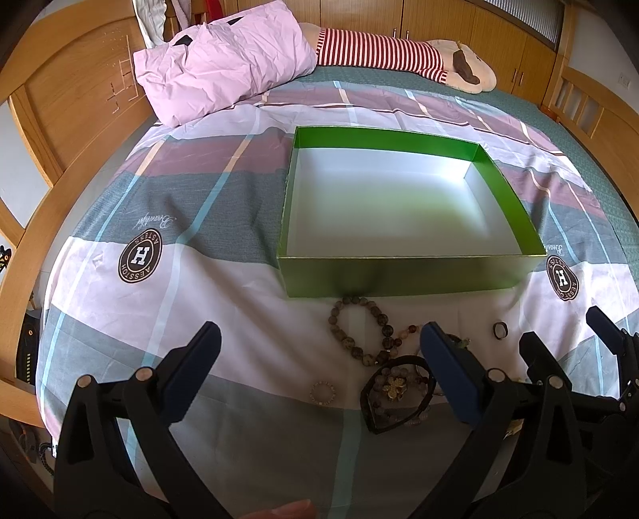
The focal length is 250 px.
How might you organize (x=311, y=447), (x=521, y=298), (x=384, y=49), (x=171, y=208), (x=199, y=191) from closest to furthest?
(x=311, y=447) → (x=521, y=298) → (x=171, y=208) → (x=199, y=191) → (x=384, y=49)

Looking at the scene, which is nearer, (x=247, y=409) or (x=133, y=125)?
(x=247, y=409)

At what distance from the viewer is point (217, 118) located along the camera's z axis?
0.475 metres

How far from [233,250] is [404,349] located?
0.210 metres

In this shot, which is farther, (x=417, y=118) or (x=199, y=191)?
(x=417, y=118)

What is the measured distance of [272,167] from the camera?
35.2 centimetres

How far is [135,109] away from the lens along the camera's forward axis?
0.424 meters

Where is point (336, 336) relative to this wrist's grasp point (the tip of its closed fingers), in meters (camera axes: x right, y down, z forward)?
(0.015, 0.040, 0.084)

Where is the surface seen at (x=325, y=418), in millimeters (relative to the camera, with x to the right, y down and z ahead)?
(5, 137, 172)

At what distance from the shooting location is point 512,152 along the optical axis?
1.403ft

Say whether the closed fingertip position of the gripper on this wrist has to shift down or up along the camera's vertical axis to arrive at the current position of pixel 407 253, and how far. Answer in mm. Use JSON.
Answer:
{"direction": "up", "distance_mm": 36}

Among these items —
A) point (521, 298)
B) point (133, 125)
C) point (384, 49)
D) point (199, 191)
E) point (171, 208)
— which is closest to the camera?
point (521, 298)

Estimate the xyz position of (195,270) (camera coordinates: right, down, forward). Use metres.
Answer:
(-0.134, 0.017, 0.243)

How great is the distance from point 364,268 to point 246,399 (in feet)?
0.498

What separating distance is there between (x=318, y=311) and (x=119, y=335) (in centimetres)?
23.7

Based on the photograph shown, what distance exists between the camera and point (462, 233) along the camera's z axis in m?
0.281

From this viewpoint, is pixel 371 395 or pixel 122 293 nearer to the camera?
pixel 371 395

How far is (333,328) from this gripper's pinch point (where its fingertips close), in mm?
95

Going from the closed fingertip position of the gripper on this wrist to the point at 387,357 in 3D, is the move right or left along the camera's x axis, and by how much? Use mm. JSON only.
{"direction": "right", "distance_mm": 62}

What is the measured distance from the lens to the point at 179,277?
245 mm

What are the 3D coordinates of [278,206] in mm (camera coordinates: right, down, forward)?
(-51, -61, 306)

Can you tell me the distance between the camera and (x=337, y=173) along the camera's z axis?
13.44 inches

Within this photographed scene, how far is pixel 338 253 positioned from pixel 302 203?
0.087m

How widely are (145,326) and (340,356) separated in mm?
211

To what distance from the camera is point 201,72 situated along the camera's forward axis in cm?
43.9

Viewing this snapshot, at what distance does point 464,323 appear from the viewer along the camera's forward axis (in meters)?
0.216
